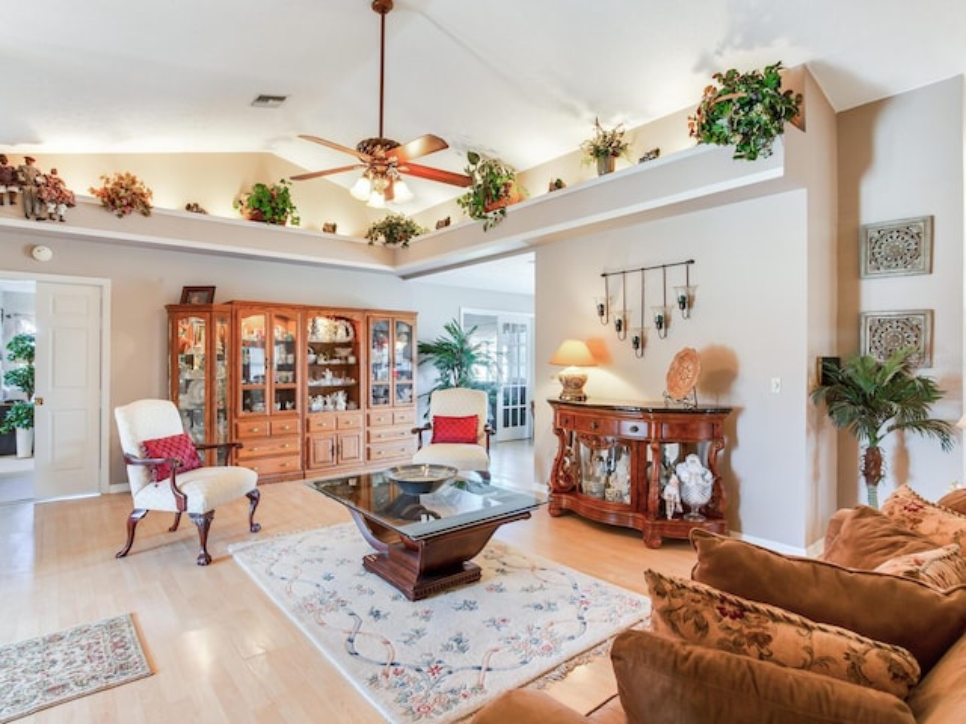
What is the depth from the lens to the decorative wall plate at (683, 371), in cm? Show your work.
Edge pixels: (689, 347), (675, 400)
True span across the view ≈ 41.1 cm
Span in pixels = √((689 - 675)² + (400 - 347)²) = 55 px
Focal length ≈ 530 px
Distance = focal length × true span / span in pixels = 530 × 41.1 / 55 = 396.1 cm
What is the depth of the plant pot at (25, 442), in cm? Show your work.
Edge pixels: (24, 428), (25, 458)
True span across the view ≈ 39.1 cm
Span in pixels = √((25 - 24)² + (458 - 428)²) = 30 px
Distance = focal length × true span / span in pixels = 530 × 39.1 / 30 = 690.8 cm
